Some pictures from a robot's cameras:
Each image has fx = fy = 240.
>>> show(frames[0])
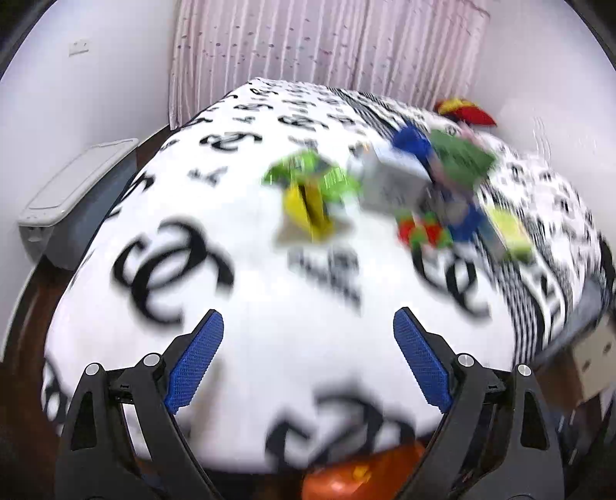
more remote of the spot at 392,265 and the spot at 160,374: The spot at 392,265
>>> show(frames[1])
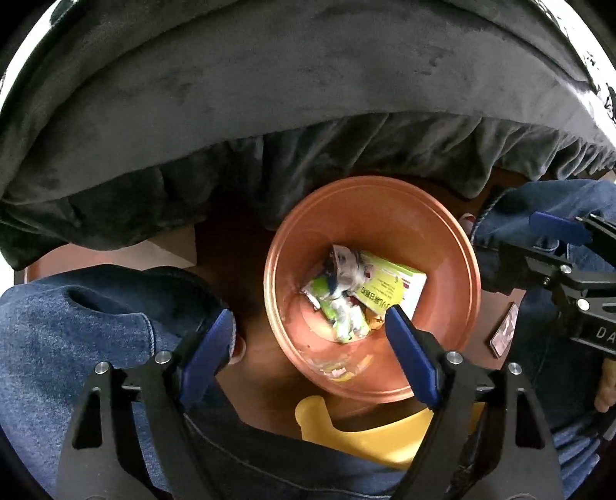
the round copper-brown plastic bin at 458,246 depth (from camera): 239 millimetres
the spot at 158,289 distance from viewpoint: 245 millimetres
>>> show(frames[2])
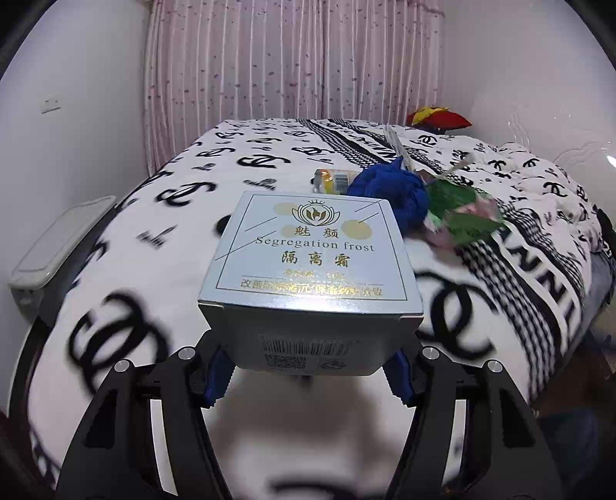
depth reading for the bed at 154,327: 148 millimetres
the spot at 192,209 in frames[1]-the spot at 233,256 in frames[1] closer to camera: The spot at 192,209 in frames[1]
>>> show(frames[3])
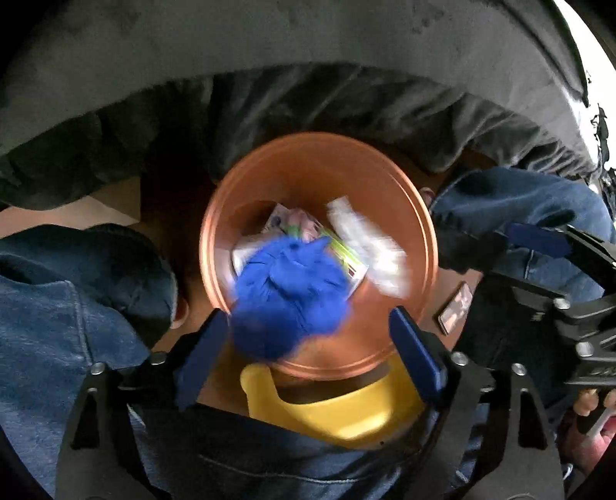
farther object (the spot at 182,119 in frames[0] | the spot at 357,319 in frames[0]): The spot at 182,119 in frames[0]
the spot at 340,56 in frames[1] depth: 103 millimetres
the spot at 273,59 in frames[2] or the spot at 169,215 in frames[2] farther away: The spot at 273,59 in frames[2]
